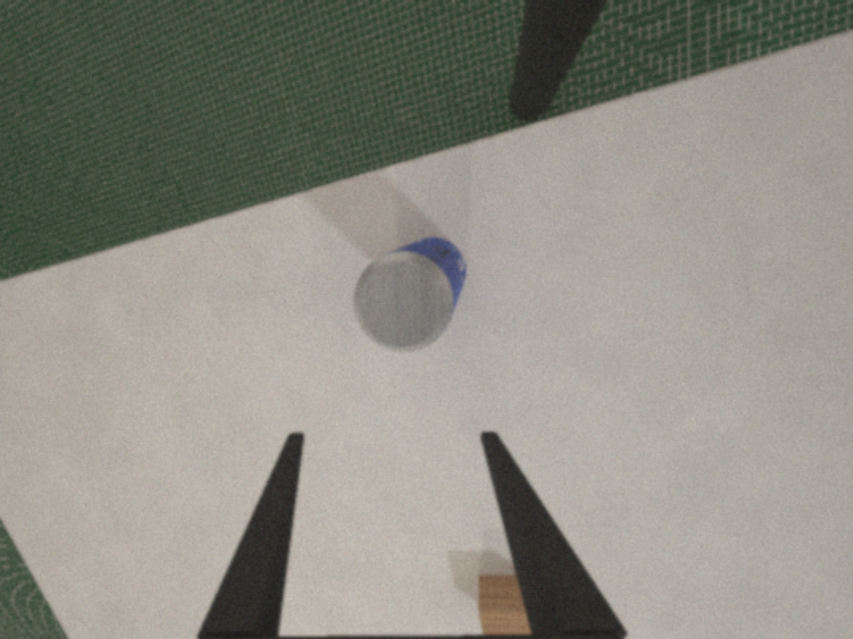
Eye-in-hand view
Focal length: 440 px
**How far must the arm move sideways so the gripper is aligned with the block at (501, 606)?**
About 11.4 centimeters right, I think.

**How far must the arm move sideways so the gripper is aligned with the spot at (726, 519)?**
About 28.3 centimeters right, I think.

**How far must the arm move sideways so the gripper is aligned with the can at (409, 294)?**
About 1.3 centimeters right, I think.

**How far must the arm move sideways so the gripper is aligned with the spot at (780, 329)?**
About 27.4 centimeters right, I think.

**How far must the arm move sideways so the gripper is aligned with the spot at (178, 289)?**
About 18.5 centimeters left, I think.

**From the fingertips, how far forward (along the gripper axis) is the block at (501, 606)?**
7.9 centimeters or so.

